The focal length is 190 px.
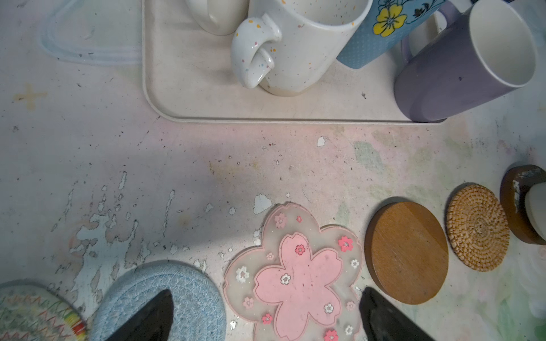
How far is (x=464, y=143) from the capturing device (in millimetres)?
282

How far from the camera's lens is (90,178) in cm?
17.7

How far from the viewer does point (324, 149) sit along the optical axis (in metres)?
0.230

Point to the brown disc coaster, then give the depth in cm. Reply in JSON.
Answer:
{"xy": [407, 254], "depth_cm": 22.5}

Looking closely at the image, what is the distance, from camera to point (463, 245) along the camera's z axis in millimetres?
249

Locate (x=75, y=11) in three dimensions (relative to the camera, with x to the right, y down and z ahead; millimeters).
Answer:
(-188, -160, 191)

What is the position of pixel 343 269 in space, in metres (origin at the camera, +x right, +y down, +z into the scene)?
(0.086, 0.090, 0.216)

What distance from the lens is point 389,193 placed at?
0.798 ft

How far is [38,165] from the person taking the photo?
17.0 centimetres

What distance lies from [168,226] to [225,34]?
20.4cm

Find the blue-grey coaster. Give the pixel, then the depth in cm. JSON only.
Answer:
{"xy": [189, 289], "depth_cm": 17.8}

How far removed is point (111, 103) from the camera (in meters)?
0.188

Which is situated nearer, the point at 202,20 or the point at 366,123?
the point at 202,20

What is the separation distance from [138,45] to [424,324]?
17.31 inches

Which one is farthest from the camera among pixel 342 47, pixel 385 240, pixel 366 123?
pixel 366 123

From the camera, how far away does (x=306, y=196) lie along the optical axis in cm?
21.9

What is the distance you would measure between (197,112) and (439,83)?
10.34 inches

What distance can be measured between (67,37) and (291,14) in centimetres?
21.9

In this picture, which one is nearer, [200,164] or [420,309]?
[200,164]

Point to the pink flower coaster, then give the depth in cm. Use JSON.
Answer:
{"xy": [298, 280], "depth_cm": 20.5}
